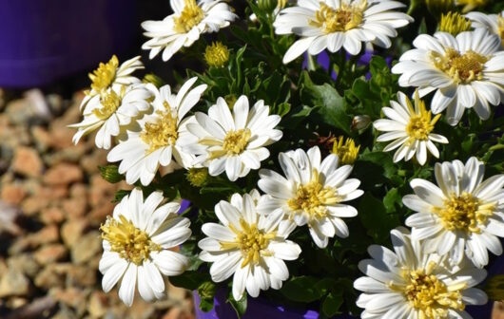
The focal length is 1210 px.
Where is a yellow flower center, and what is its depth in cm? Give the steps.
Pixel: (464, 213)
Opposite edges: (434, 212), (492, 213)
Apparent size = √((492 - 434)² + (213 - 212)²) = 58 px
True size ≈ 2.3 cm
Distance from the camera = focal length × true size / apparent size = 1210 × 2.3 / 58 = 48.0 cm
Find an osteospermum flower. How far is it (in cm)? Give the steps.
Pixel: (143, 246)
Opposite edges: (126, 304), (157, 192)
Apparent size = √((157 - 126)² + (304 - 192)²) = 116 px
True size ≈ 4.7 cm
Distance from the camera = focal length × true size / apparent size = 1210 × 4.7 / 116 = 49.0 cm
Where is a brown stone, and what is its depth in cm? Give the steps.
Pixel: (63, 175)
Opposite edges: (44, 178), (81, 172)
Apparent size = √((81 - 44)² + (178 - 172)²) = 37 px
True size ≈ 2.6 cm
Distance from the camera = focal length × true size / apparent size = 1210 × 2.6 / 37 = 85.0 cm
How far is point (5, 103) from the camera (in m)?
0.93
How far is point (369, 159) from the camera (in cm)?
50.8
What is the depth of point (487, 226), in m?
0.47
